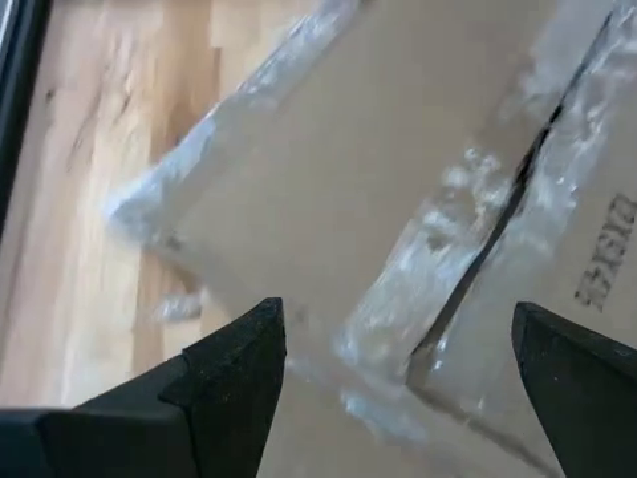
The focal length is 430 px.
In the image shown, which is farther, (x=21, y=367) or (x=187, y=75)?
(x=187, y=75)

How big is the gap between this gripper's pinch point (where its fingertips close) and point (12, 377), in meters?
0.31

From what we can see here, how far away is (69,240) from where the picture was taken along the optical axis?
34.2 centimetres

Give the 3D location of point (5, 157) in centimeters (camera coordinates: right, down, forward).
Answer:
(-24.8, -6.5, 36.6)

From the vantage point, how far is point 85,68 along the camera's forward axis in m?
0.41

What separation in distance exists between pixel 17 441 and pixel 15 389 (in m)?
0.33

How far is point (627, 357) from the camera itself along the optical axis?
6.8 centimetres

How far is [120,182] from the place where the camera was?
1.177 ft

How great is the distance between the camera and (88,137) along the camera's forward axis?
1.237ft

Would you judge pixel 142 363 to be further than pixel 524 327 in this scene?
Yes

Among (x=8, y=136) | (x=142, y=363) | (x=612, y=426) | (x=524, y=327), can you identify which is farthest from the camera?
(x=8, y=136)

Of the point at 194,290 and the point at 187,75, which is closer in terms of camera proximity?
the point at 194,290

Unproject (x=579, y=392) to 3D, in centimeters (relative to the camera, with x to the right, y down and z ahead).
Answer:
(4.8, 2.8, 7.4)

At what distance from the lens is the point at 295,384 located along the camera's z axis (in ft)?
0.95

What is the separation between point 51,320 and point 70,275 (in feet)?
0.11

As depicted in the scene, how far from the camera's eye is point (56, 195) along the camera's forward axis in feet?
1.17

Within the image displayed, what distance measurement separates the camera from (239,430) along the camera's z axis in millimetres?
77

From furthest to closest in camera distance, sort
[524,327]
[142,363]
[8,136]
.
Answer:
1. [8,136]
2. [142,363]
3. [524,327]

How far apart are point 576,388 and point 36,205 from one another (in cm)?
38.9

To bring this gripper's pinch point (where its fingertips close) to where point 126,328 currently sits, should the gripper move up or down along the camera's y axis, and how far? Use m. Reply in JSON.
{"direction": "down", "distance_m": 0.043}

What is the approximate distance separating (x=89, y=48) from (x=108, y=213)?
17.4cm

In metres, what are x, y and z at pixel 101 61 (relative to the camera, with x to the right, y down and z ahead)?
(-0.194, -0.160, 0.408)

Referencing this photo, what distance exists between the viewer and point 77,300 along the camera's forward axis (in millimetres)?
324

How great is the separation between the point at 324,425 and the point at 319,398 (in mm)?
17

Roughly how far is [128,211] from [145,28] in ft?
0.63

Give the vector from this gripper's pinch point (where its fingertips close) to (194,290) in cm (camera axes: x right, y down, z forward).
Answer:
(-11.0, 1.7, 21.5)

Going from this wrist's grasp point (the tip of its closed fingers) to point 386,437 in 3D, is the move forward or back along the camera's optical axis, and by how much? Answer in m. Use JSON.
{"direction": "forward", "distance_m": 0.167}
